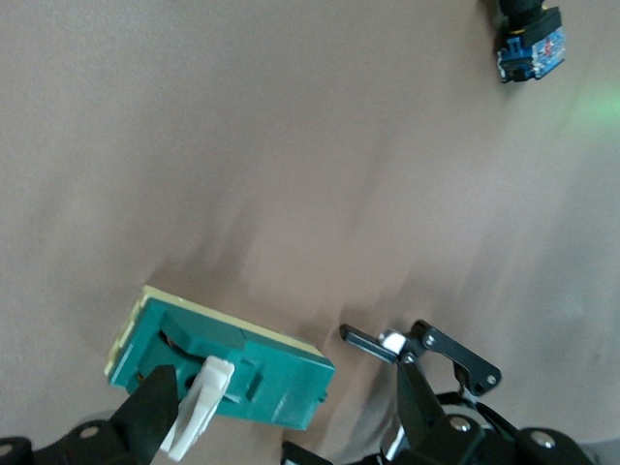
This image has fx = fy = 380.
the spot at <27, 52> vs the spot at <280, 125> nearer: spot at <27, 52>
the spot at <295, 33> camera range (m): 0.206
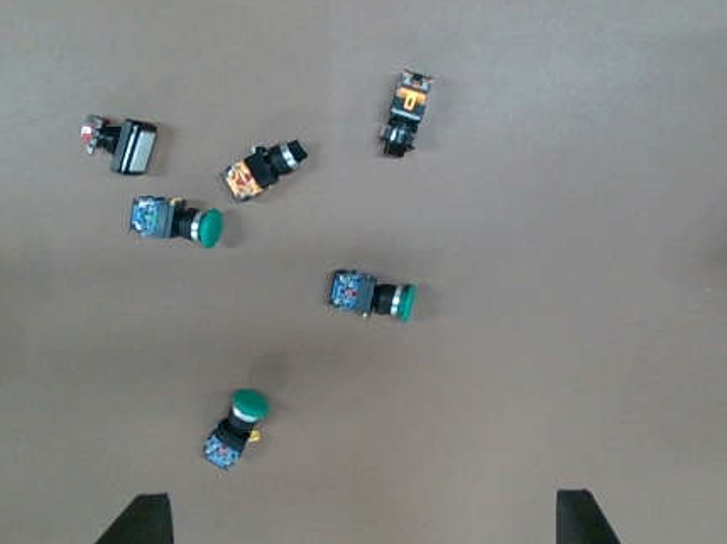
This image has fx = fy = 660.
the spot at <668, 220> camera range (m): 0.608
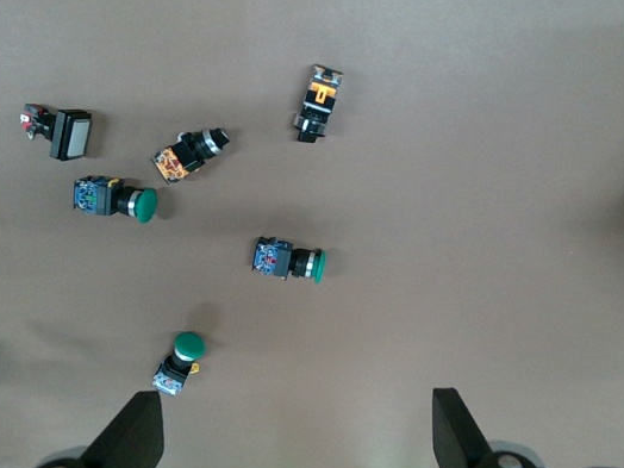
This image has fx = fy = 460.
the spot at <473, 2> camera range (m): 0.438
